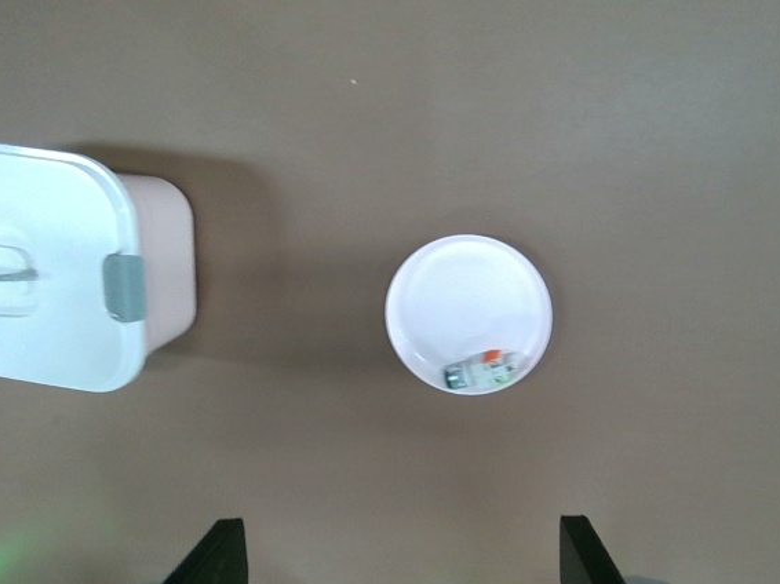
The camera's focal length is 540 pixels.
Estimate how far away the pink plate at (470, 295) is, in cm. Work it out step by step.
Physical span ~ 18.8 cm
Edge pixels: (410, 256), (528, 374)
Span in pixels = sqrt((528 - 410)**2 + (374 - 256)**2) = 167 px
Distance from the camera = focal length * physical span / span in pixels = 540 * 18.8 / 167 = 60.8 cm
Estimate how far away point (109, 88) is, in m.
0.616
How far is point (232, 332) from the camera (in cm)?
67.7
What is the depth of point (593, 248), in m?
0.571
